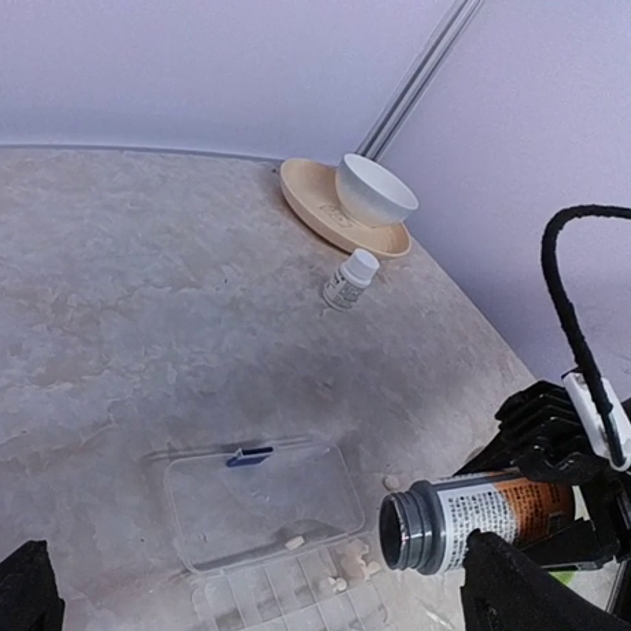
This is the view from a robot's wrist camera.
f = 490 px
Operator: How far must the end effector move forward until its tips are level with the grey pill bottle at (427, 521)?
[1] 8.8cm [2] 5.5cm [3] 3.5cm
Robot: 1
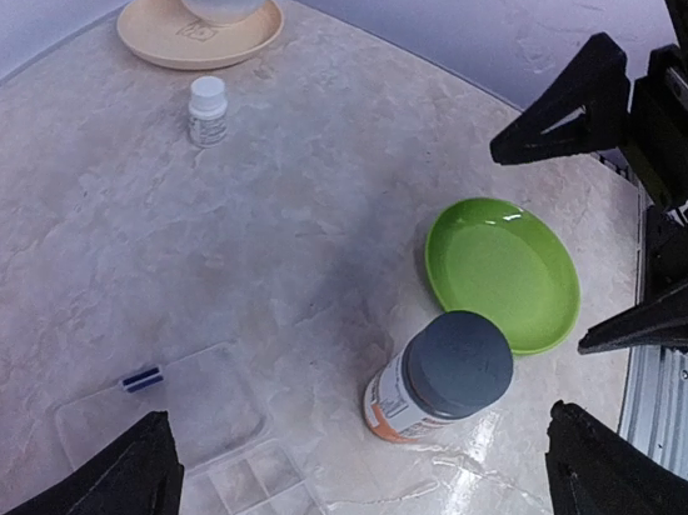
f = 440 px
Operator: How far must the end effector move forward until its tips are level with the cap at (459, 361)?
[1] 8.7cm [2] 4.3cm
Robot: 1
